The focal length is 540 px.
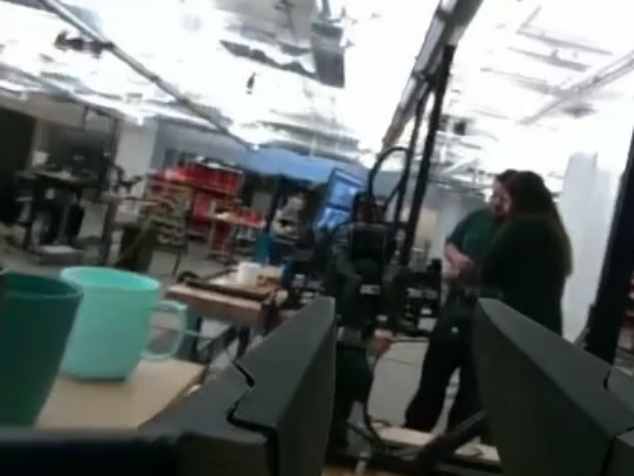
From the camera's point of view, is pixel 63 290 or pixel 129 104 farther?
pixel 129 104

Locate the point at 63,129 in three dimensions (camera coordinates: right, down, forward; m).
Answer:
(-2.729, -1.176, 6.031)

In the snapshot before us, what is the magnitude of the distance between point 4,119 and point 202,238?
8.239ft

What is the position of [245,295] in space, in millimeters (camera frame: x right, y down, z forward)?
(-255, 207, 1982)

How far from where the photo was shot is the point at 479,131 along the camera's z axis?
5.00 meters

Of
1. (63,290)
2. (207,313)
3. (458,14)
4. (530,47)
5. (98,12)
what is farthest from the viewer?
(98,12)

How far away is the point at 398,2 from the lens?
396.7cm

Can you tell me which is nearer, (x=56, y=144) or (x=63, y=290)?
(x=63, y=290)

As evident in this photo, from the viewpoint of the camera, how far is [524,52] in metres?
4.25

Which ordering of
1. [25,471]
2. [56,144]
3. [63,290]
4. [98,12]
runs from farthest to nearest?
[56,144] → [98,12] → [63,290] → [25,471]

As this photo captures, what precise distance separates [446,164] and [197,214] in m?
2.64

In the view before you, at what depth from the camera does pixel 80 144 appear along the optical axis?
5.99 meters

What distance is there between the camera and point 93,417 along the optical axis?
1.427 feet

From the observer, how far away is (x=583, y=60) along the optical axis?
419.2cm

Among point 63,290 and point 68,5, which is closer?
point 63,290

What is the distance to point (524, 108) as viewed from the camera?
4.87 metres

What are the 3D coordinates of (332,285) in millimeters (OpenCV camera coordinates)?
(21, 56, 647)

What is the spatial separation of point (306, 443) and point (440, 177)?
5.23 metres

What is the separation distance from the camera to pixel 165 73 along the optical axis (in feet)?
18.98

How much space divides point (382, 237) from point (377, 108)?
4.98 meters

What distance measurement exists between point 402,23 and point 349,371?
4.07 m

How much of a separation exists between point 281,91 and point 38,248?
3145 mm

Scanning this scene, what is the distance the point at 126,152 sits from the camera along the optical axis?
5935mm
